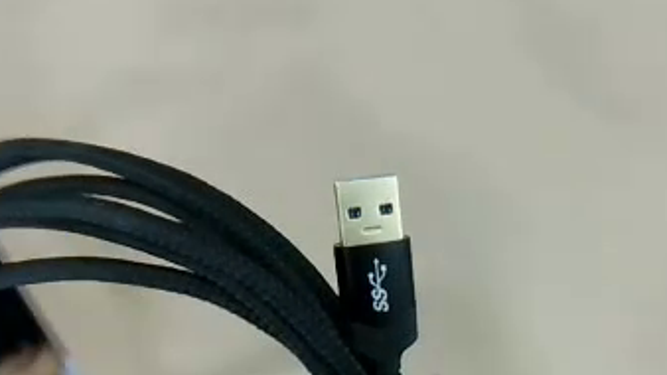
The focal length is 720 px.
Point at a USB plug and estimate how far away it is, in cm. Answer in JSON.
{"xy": [371, 255], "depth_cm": 13.3}
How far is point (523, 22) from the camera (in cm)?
30.6
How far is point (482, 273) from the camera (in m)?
0.365
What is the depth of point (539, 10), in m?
0.302
